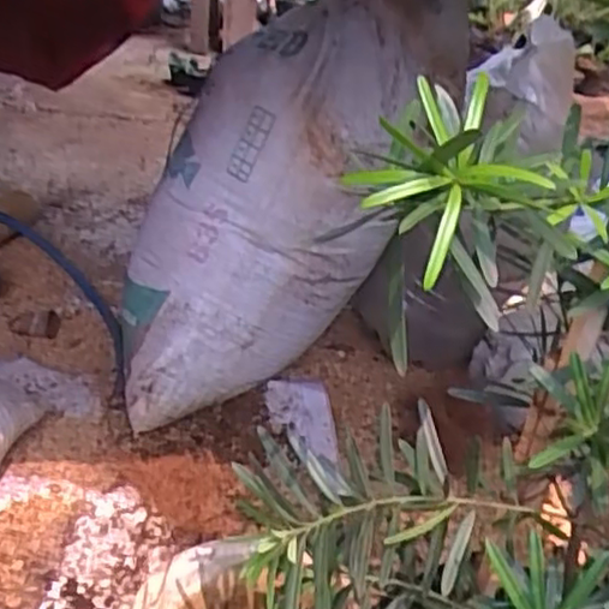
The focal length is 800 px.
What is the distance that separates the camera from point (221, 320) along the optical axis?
3.752 feet

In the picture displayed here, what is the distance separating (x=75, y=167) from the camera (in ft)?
5.593

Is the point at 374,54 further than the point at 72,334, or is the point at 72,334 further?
the point at 72,334

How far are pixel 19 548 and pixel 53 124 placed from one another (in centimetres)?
124.1

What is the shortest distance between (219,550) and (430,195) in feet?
1.924

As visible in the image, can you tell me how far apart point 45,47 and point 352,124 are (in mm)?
651

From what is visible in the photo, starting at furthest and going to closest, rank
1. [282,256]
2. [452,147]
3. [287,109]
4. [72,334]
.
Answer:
[72,334]
[282,256]
[287,109]
[452,147]

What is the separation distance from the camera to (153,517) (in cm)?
104.1

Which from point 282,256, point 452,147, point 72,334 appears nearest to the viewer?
point 452,147

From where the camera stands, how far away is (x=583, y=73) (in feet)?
7.806

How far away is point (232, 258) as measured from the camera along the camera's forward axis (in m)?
1.120

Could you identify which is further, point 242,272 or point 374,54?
point 242,272

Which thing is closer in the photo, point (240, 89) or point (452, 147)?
point (452, 147)

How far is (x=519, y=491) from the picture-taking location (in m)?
0.530

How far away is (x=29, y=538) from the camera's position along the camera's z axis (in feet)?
3.188

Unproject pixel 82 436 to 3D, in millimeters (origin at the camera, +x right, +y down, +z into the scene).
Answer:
(-308, 183, 1117)

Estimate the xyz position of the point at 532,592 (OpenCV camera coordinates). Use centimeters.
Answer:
(13.6, 17.2, 47.7)

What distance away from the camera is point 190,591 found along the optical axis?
2.649 ft

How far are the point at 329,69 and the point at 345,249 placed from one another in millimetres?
256

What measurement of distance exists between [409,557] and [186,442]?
0.623 m

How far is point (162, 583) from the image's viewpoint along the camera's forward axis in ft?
2.497

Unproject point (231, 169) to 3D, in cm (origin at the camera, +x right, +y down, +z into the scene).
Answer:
(-9.8, -18.1, 107.2)

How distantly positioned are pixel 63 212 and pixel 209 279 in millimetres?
580
